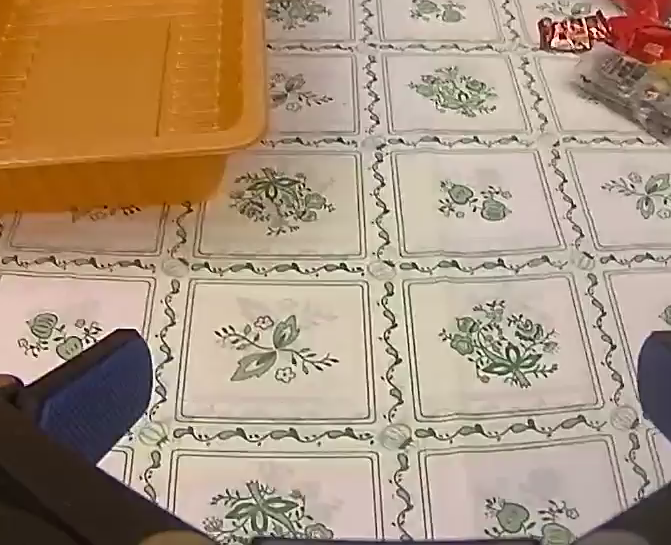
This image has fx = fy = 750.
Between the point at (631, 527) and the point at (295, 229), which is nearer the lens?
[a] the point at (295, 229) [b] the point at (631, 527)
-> b
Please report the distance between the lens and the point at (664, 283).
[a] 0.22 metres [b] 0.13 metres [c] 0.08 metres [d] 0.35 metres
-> d
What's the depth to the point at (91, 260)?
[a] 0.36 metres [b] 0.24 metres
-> a
